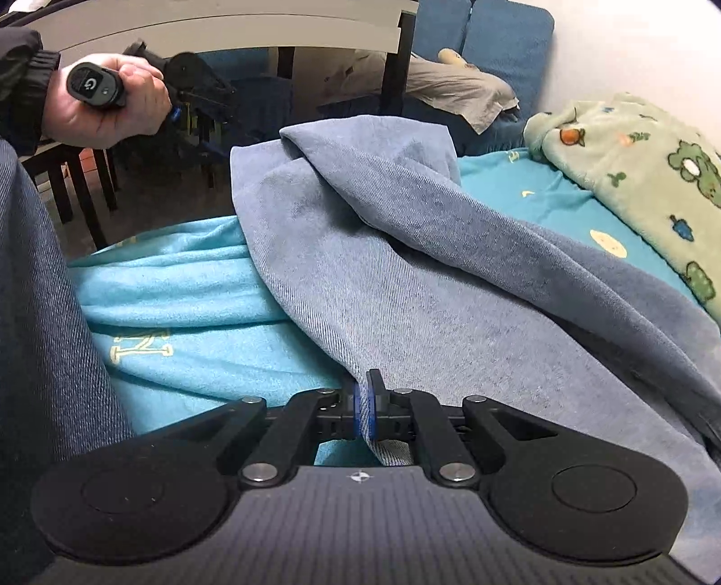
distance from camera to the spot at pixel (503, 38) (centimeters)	91
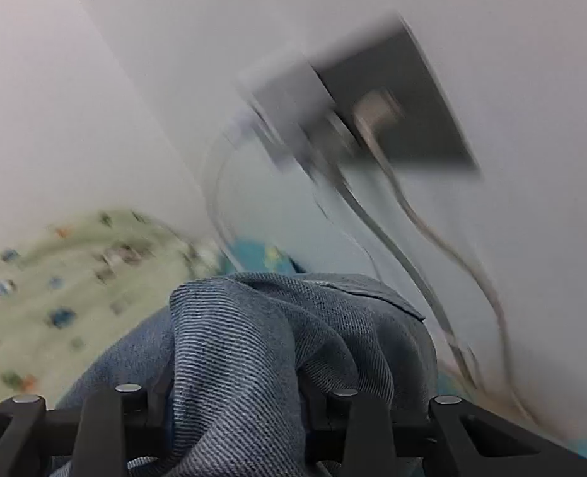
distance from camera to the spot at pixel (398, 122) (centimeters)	28
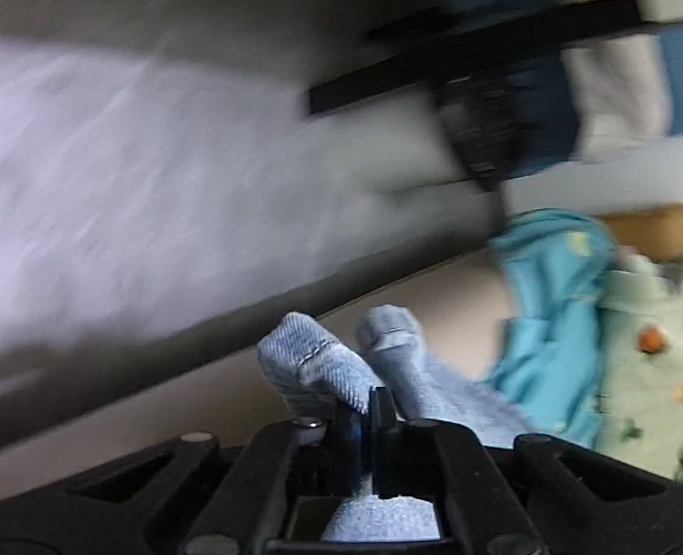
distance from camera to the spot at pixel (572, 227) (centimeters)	80
